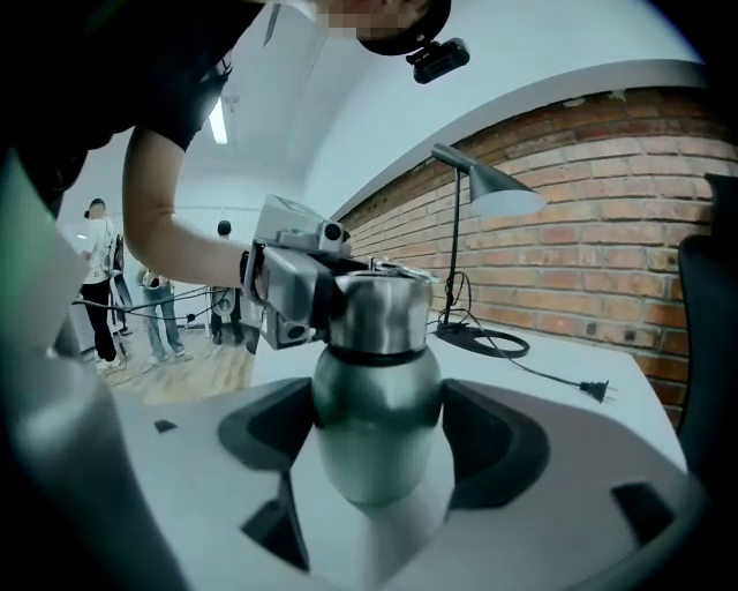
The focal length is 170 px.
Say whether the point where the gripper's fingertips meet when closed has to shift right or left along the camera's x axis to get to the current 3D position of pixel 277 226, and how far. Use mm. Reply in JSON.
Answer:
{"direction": "left", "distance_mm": 85}

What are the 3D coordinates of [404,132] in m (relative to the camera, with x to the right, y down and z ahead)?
(0.132, -0.735, 0.624)

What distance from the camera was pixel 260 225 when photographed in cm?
13.5

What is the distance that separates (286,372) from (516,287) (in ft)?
1.977

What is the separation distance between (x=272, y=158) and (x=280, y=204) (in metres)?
4.176

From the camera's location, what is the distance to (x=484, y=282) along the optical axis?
52.3cm

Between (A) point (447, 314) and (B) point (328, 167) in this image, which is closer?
(A) point (447, 314)

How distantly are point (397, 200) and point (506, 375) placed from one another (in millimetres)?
952

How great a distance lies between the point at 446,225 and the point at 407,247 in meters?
0.243

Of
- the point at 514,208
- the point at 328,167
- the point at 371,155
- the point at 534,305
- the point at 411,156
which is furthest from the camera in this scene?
the point at 328,167

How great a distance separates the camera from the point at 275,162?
2750 mm

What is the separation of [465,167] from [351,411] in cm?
48.2

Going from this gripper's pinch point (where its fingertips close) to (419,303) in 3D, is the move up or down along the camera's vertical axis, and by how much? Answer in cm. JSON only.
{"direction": "up", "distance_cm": 4.8}

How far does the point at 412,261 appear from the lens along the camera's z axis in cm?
82.3

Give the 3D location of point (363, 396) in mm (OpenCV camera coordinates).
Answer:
(-6, 50, 77)

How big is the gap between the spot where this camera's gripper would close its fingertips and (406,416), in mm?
38

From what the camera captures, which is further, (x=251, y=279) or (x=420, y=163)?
(x=420, y=163)

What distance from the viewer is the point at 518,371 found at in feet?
0.703

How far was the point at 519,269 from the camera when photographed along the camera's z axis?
42.5 cm

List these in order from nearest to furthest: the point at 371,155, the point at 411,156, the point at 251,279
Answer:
1. the point at 251,279
2. the point at 411,156
3. the point at 371,155

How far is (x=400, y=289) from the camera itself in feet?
0.269

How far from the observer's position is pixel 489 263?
508 mm

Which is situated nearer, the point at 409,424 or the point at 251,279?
the point at 409,424

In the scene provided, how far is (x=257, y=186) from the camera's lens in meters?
2.678

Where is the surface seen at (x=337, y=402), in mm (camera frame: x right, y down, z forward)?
(-20, 56, 80)

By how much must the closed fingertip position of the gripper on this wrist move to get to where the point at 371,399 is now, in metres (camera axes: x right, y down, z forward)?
(0.005, -0.001, -0.030)

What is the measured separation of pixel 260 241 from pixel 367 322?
0.123 metres
